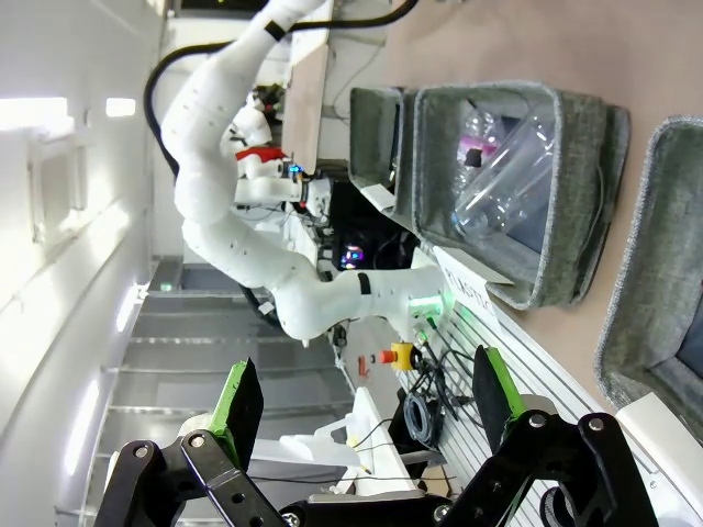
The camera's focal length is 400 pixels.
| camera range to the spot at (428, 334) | 92.0cm |
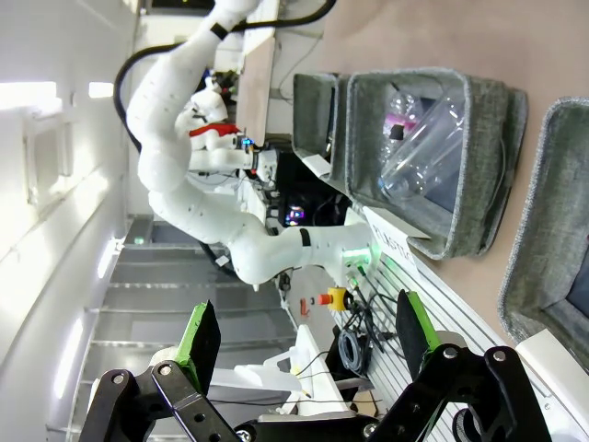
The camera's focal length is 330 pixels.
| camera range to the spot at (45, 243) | 230.4cm |
